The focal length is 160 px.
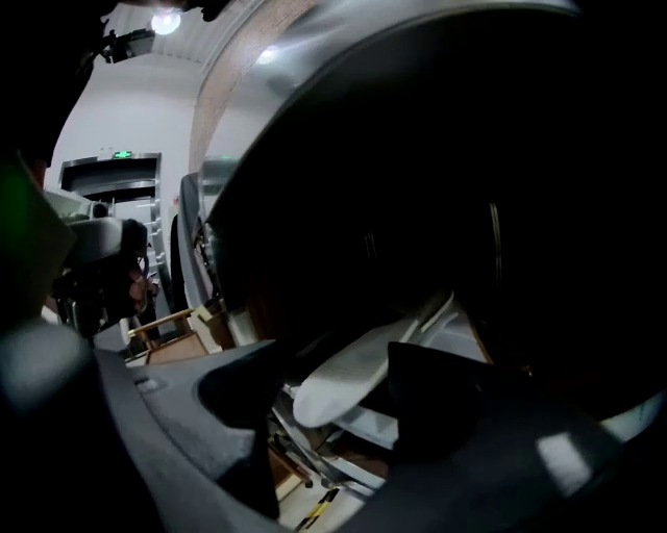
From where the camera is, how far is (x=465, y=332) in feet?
0.524

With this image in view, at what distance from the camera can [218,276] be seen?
16.4 cm

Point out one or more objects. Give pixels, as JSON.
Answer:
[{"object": "slipper", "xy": [354, 381]}]

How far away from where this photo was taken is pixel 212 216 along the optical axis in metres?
0.140
